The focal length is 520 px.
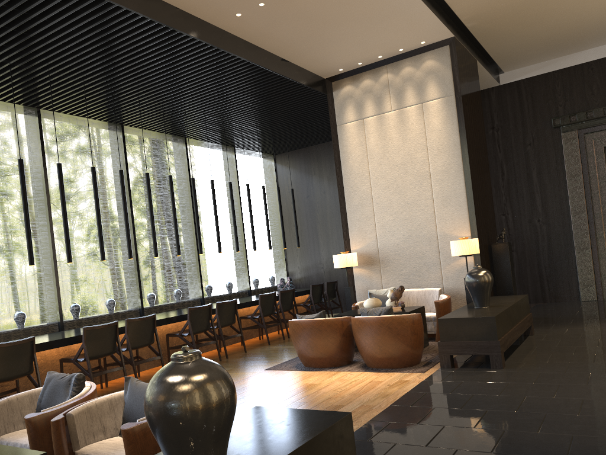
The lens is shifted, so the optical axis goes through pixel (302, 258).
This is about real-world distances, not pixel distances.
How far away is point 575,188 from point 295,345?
627 centimetres

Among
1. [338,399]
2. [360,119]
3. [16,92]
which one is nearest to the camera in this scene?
[338,399]

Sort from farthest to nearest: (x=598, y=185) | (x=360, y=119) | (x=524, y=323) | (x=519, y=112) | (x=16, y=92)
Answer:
(x=519, y=112) → (x=598, y=185) → (x=360, y=119) → (x=16, y=92) → (x=524, y=323)

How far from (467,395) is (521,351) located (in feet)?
5.98

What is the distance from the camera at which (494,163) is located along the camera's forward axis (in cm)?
1008

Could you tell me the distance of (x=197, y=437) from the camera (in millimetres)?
1667

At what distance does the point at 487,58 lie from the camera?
9.00m

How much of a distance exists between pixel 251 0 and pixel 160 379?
5.19 meters

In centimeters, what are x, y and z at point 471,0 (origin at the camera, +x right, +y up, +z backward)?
(219, 335, -682)

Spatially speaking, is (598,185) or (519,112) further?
(519,112)

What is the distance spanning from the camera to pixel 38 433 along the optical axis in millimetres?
3037

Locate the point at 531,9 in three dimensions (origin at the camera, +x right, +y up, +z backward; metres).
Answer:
(3.18, 3.46, -7.29)

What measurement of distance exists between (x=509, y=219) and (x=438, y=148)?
3.20 m

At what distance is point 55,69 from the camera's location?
254 inches

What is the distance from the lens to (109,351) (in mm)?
6053

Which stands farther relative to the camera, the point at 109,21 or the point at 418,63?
the point at 418,63

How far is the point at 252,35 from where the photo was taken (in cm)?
663

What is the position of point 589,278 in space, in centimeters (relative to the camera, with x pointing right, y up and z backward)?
(508, -36, -929)

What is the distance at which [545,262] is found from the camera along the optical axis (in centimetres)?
969

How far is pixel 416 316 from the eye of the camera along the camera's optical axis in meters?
5.61

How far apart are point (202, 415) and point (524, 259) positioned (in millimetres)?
9385

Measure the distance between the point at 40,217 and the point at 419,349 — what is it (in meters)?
5.79
